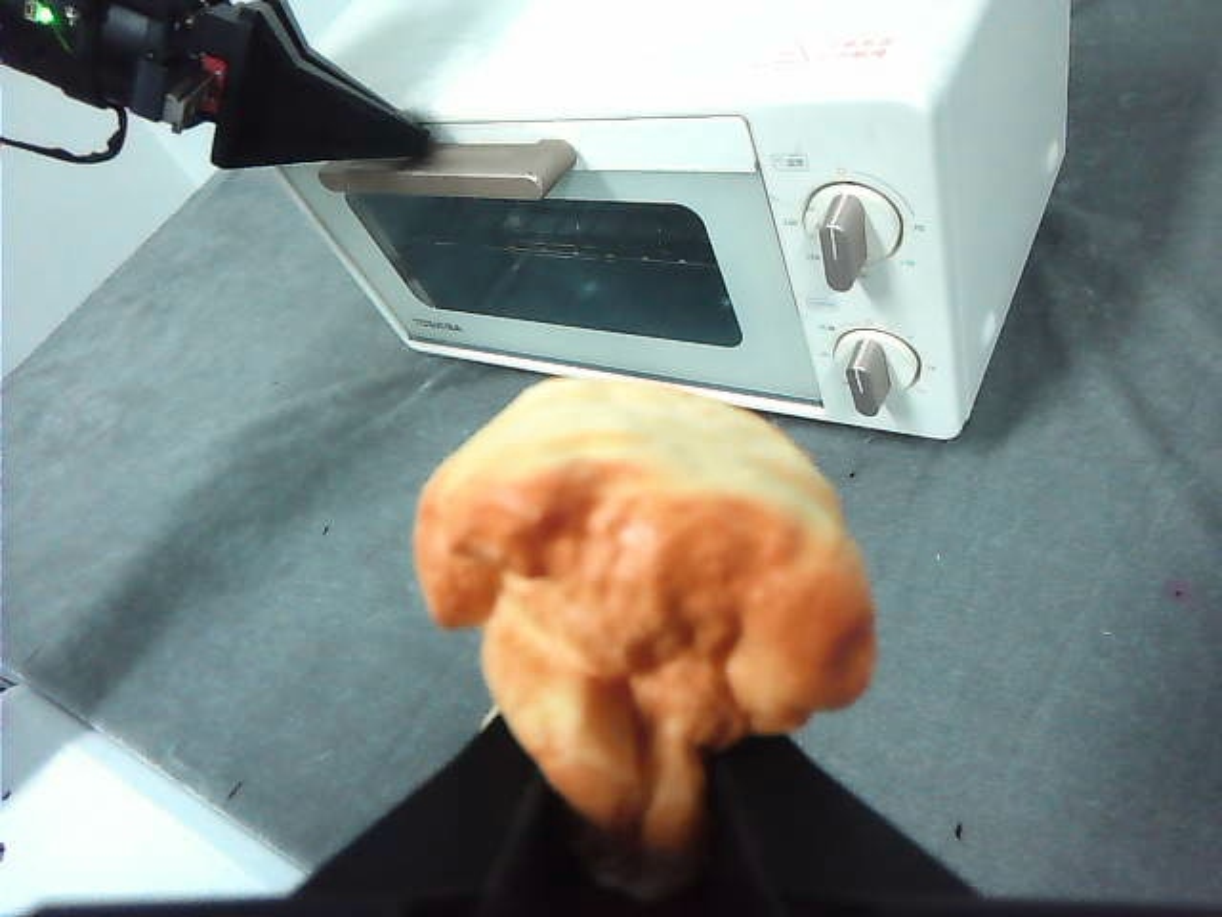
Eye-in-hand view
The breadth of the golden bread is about 4.3 cm.
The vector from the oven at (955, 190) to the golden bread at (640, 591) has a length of 27.5 cm.
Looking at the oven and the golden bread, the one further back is the oven.
